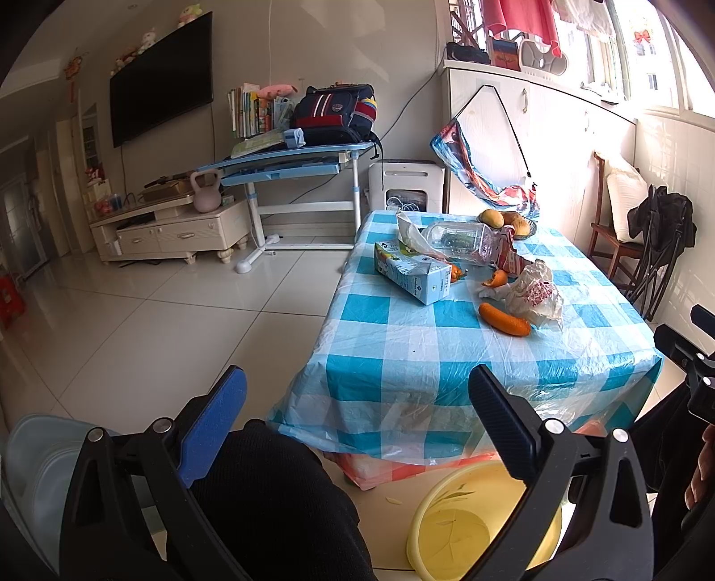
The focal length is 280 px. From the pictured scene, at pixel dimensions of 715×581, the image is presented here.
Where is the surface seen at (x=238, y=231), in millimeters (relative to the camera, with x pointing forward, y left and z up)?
(1463, 676, 337)

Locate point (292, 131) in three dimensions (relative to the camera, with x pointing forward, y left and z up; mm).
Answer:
(912, 244, 609)

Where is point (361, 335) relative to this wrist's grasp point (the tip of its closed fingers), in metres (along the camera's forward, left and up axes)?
(0.162, -0.006, -0.014)

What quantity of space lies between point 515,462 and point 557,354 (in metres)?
0.250

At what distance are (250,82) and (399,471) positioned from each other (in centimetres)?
183.7

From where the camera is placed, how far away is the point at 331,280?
4.053ft

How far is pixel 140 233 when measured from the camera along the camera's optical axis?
1.442 m

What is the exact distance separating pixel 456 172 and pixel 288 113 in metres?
0.918

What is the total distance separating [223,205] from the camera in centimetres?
139.3

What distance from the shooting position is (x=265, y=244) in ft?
5.103

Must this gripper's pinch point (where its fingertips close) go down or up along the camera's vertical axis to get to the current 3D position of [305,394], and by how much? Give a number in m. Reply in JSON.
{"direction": "down", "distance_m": 0.077}

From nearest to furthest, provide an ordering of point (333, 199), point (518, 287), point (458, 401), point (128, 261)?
point (458, 401) < point (518, 287) < point (333, 199) < point (128, 261)

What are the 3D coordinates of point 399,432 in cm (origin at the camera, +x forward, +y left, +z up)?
(28.8, -5.0, -16.6)

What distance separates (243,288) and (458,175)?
1.116 metres

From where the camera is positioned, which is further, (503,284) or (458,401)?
(503,284)

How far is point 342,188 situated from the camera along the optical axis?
4.759 feet

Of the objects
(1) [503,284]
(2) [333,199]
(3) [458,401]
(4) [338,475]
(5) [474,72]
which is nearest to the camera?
(3) [458,401]

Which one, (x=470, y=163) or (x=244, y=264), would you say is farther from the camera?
(x=244, y=264)

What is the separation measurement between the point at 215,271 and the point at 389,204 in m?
1.002

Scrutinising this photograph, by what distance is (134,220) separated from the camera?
1516 millimetres

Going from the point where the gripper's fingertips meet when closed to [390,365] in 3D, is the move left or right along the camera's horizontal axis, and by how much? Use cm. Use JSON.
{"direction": "right", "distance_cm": 3.3}

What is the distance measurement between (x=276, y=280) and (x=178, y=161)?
126.9cm

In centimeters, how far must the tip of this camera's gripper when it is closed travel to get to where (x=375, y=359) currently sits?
13.7

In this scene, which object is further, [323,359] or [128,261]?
[128,261]

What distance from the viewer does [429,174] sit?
116.4 cm

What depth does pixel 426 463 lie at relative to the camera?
0.292 m

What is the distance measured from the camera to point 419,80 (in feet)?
3.580
